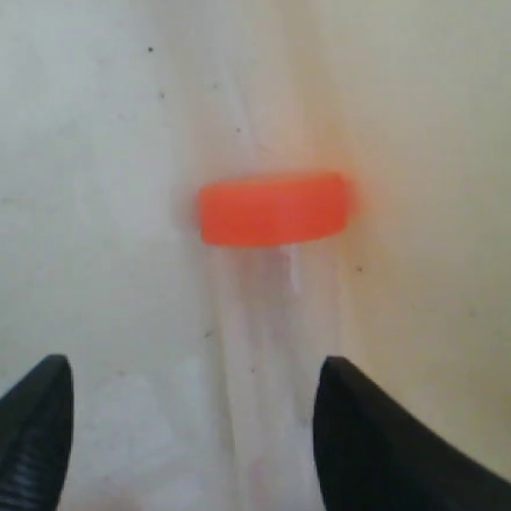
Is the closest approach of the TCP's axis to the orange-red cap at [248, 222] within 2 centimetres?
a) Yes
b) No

b

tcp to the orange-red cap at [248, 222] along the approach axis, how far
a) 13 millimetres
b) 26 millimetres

b

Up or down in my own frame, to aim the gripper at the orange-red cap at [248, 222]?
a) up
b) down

a

